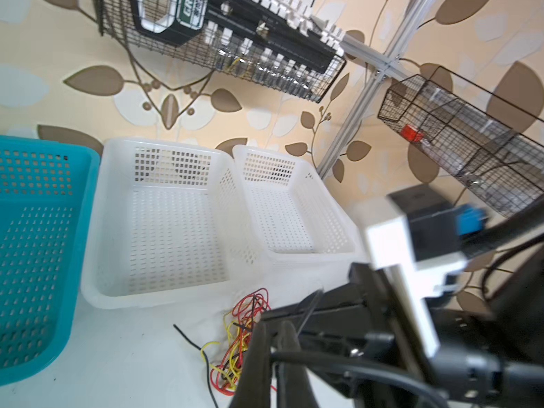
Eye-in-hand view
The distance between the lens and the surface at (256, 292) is 47.6 centimetres.
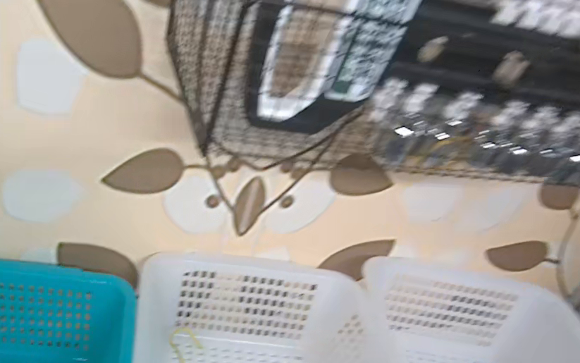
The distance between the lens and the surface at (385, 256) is 67.0 centimetres.
